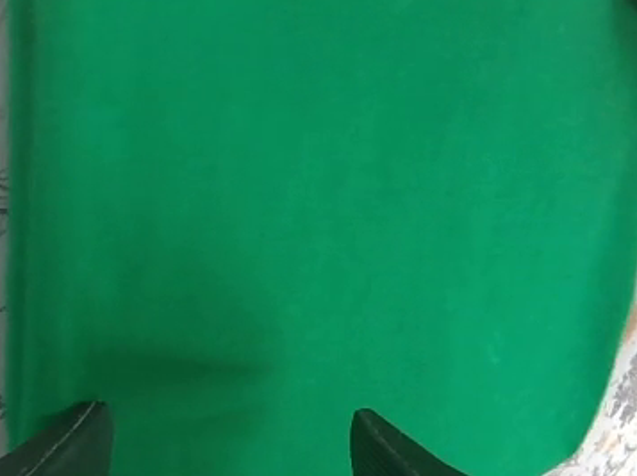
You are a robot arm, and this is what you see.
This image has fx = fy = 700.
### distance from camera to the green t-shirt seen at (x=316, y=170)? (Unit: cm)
16 cm.

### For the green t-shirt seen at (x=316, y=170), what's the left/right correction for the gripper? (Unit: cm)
2 cm right.

